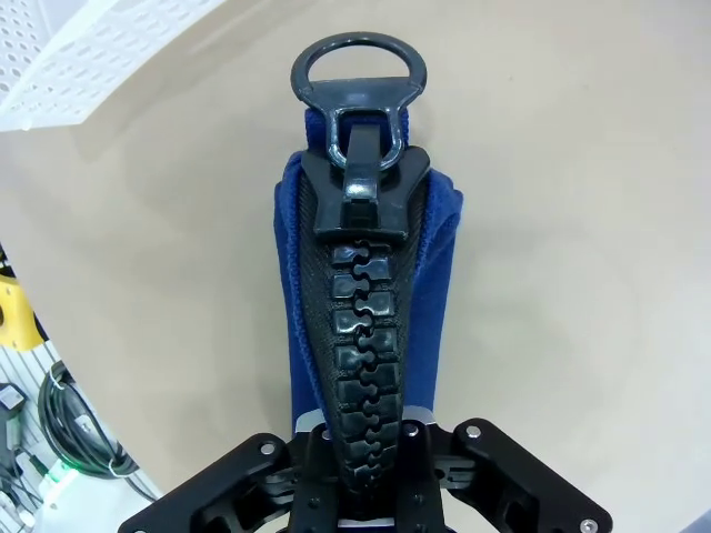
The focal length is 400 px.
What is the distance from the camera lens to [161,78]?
169 mm

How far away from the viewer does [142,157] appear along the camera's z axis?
0.179 metres

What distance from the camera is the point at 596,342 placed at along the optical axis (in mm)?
185

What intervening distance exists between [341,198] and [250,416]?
0.158 meters

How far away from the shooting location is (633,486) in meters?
0.207

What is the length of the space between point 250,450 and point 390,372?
42mm

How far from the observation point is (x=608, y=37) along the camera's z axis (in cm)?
14.9

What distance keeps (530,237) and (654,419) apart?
15.5 cm

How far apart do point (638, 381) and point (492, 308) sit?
109 millimetres

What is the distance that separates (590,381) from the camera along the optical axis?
0.625ft

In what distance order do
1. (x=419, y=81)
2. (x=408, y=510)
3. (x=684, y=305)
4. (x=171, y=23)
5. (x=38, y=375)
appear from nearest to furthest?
(x=408, y=510) < (x=419, y=81) < (x=171, y=23) < (x=684, y=305) < (x=38, y=375)

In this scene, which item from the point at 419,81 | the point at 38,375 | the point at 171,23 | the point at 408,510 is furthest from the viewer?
the point at 38,375

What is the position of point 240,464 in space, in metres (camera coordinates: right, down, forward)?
(-0.028, 0.047, 0.089)

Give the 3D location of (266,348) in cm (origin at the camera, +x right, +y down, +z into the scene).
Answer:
(-4.5, 3.7, 19.7)

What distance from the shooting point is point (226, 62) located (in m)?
0.166

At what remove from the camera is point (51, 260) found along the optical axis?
0.641 ft

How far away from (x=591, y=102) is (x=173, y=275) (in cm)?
22.4

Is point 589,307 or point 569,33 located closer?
point 569,33

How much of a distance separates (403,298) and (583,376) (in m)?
0.157

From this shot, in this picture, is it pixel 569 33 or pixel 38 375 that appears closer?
pixel 569 33

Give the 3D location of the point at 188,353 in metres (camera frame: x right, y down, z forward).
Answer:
(-0.089, 0.042, 0.201)

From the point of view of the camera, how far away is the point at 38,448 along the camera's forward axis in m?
0.380

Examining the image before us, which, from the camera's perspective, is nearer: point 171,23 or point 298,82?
point 298,82
